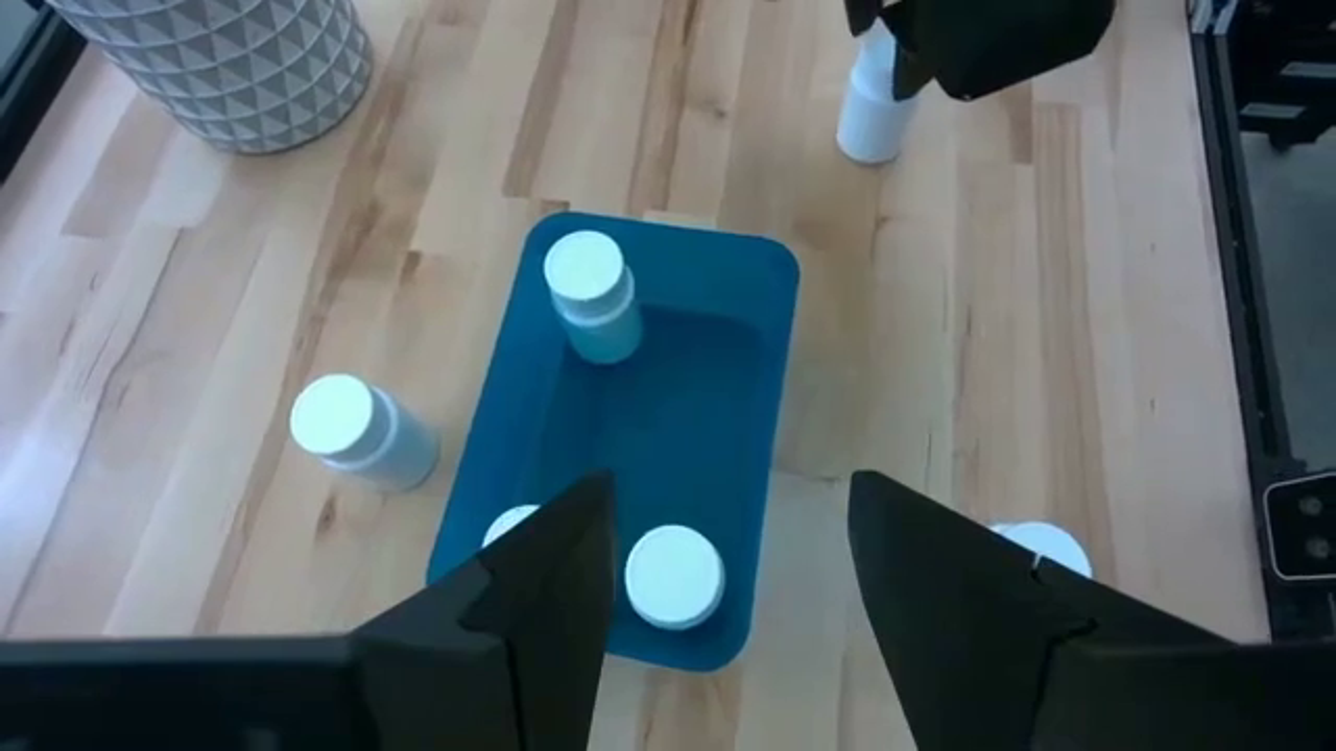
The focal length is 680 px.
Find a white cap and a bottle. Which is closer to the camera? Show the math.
White cap: pixel (675, 564), depth ≈ 25.1 cm
Bottle: pixel (591, 282), depth ≈ 29.5 cm
Depths: 25.1 < 29.5
Answer: white cap
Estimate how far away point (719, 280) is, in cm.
33.7
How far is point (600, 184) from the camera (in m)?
0.400
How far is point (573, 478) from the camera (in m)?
0.335
